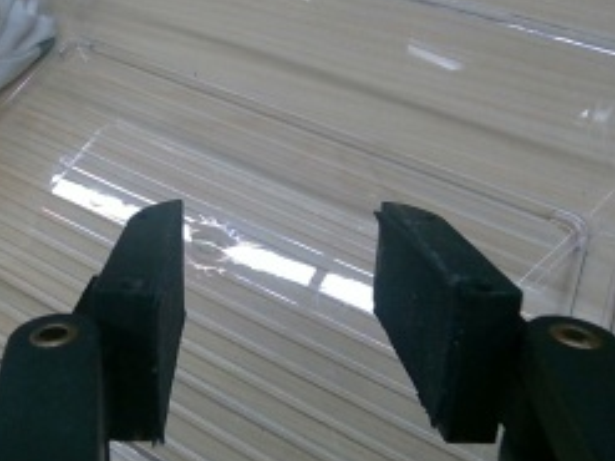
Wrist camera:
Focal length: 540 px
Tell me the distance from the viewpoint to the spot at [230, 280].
That's 20.4cm.
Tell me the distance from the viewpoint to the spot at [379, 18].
That's 28.0cm.
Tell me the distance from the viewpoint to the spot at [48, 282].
That's 19.9cm.
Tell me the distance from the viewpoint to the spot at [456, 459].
That's 17.8cm.
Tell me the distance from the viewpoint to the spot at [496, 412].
That's 8.0cm.
